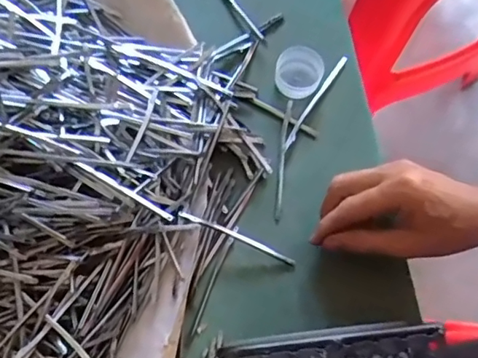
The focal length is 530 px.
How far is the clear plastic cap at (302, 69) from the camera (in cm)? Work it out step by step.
Endpoints: (298, 45), (298, 100)
Actual span ~ 4.9 cm
Span in the image = 100 - 45 = 55 px
Depth = focal length * actual span / span in the image = 530 * 4.9 / 55 = 47.2 cm
